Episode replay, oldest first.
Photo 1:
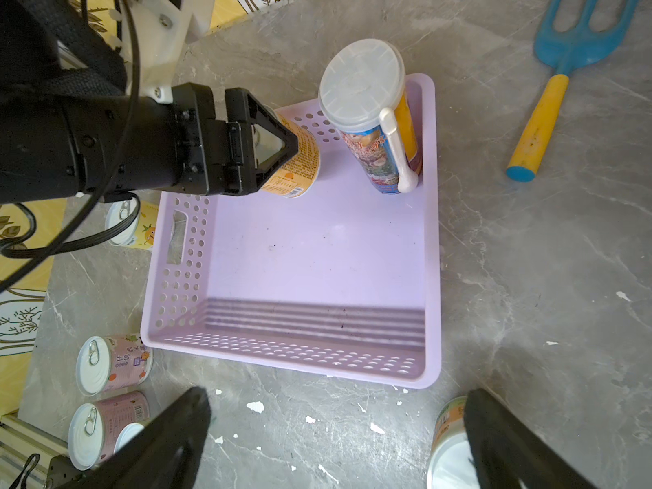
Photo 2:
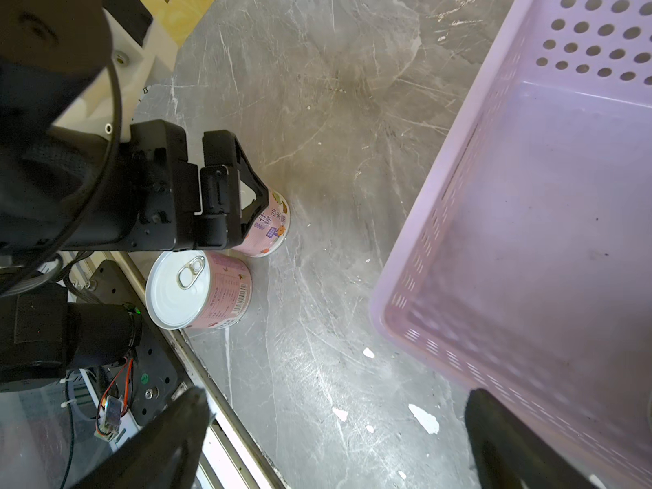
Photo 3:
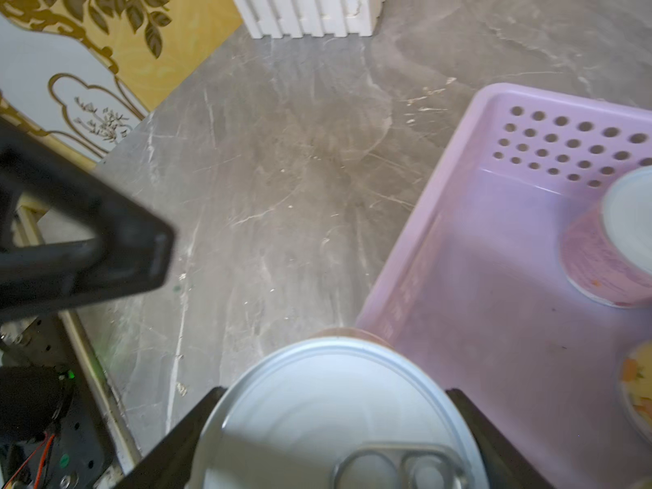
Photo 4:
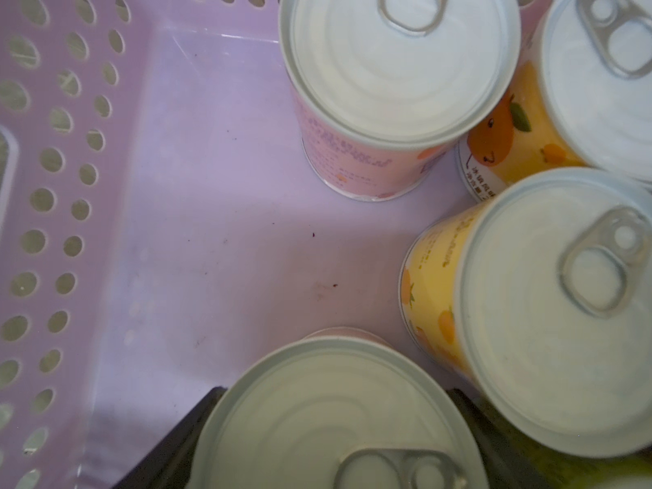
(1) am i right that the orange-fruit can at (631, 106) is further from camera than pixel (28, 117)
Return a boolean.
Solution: False
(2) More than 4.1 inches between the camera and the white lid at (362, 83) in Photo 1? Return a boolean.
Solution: True
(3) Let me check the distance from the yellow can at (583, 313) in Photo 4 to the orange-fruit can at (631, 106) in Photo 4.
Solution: 2.5 inches
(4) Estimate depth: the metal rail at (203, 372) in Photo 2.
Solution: 11.6 inches
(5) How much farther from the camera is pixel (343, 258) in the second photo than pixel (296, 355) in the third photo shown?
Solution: 7.8 inches
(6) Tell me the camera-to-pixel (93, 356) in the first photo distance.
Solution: 15.7 inches
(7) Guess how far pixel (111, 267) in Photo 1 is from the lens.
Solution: 20.3 inches
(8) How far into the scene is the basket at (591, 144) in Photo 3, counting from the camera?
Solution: 7.6 inches
